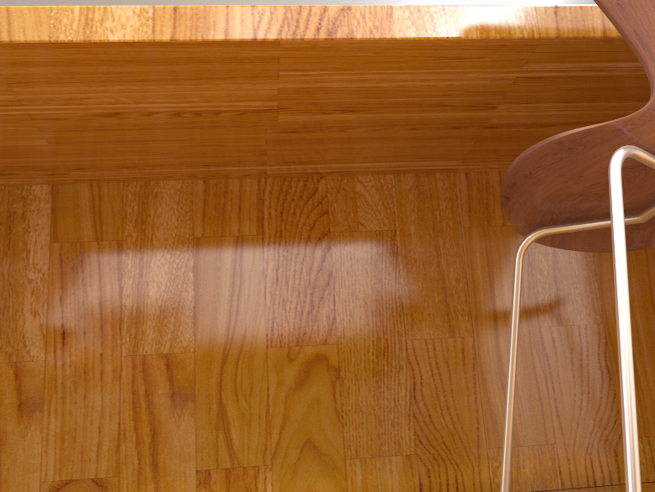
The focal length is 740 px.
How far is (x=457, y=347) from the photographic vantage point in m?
1.26

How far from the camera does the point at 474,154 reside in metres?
1.27

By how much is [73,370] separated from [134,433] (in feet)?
0.46

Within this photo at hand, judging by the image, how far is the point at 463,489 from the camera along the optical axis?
47.0 inches

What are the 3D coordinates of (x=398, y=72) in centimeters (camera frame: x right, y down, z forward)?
(9, -23, 98)

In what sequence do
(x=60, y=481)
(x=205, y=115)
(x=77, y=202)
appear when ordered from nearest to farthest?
(x=205, y=115)
(x=60, y=481)
(x=77, y=202)

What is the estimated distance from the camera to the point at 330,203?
51.6 inches

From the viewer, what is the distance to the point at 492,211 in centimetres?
133

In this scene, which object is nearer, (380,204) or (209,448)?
(209,448)

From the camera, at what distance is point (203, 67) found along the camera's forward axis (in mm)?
937

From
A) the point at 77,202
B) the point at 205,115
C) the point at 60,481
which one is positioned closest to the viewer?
the point at 205,115

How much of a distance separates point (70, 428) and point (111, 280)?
0.80 feet

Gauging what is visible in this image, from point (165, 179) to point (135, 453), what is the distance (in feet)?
1.50

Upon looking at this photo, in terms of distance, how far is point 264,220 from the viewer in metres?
1.29

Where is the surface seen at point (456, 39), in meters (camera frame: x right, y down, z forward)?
(0.16, -0.25, 0.91)

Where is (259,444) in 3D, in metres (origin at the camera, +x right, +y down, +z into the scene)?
(-0.11, 0.32, 1.19)

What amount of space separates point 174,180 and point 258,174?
0.48ft

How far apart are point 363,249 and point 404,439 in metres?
0.33

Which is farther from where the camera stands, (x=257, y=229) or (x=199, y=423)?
(x=257, y=229)

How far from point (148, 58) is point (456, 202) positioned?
0.64m

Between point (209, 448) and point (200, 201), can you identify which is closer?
point (209, 448)

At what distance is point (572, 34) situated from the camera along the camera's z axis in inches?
36.2

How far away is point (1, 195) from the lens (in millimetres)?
1273
